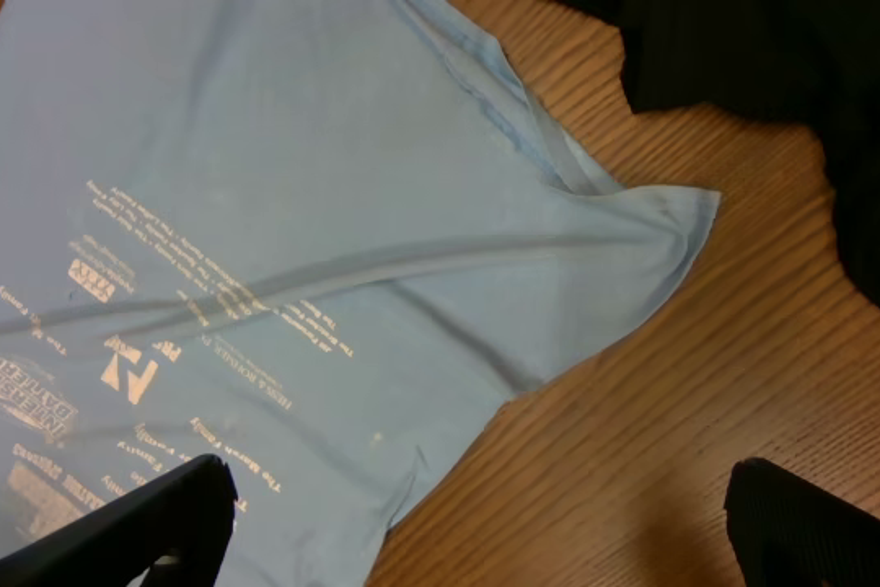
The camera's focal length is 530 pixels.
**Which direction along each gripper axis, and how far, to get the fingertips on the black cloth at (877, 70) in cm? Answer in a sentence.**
Head 19.9 cm to the right, 6.3 cm up and 21.5 cm forward.

